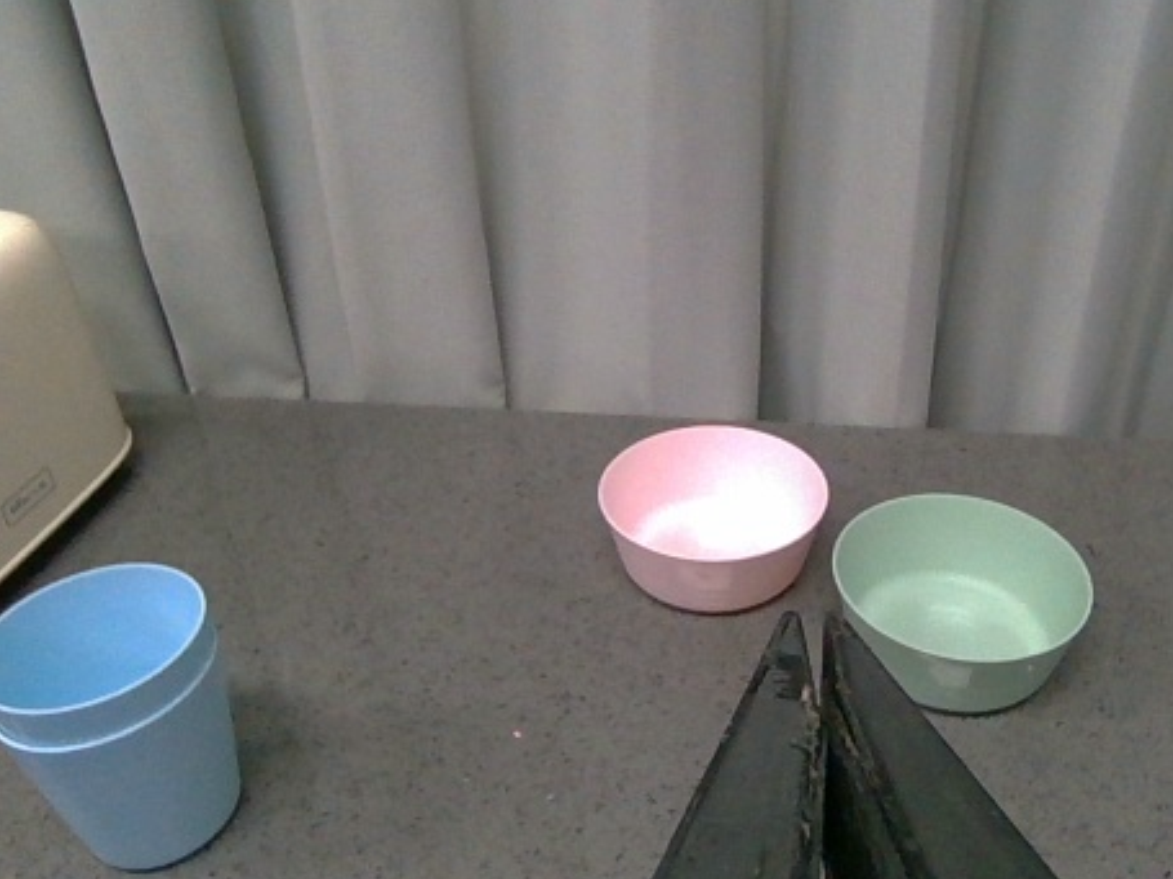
longest dimension the blue cup
A. 21 centimeters
B. 11 centimeters
C. 39 centimeters
-> B
If you stretched a string from the blue cup at column 150, row 751 straight to the green bowl at column 965, row 591, how long would it be?
A. 25 centimeters
B. 37 centimeters
-> B
